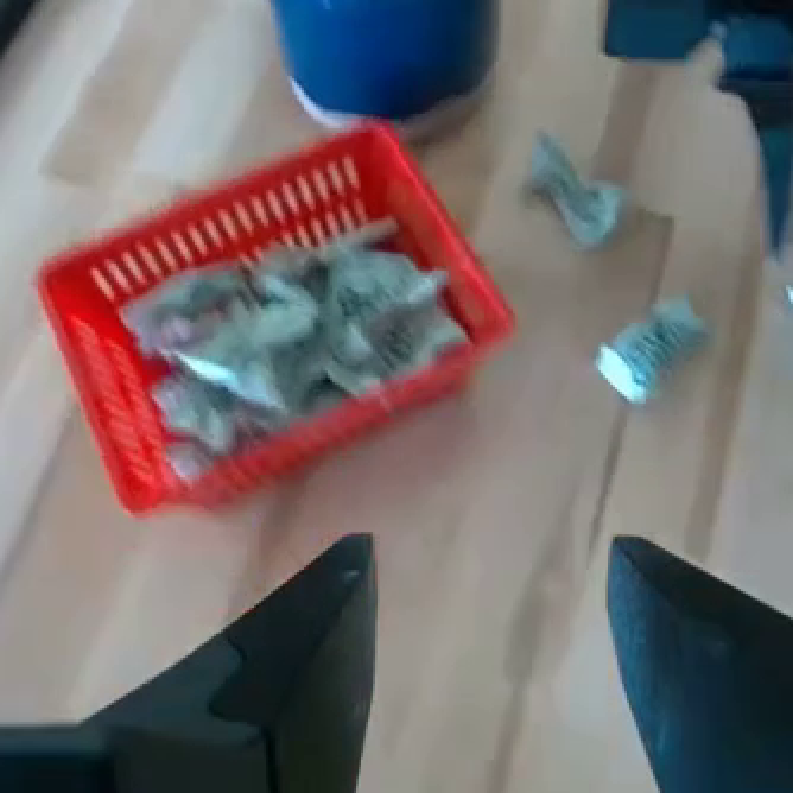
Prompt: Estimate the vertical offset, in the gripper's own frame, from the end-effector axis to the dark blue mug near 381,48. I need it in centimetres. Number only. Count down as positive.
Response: -9.8

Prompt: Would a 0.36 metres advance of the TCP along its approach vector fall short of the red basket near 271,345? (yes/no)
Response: no

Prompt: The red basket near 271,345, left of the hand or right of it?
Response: left

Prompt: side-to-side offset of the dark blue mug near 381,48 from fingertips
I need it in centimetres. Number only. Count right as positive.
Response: -2.9

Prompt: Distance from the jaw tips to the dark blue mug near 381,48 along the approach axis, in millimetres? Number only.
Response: 259

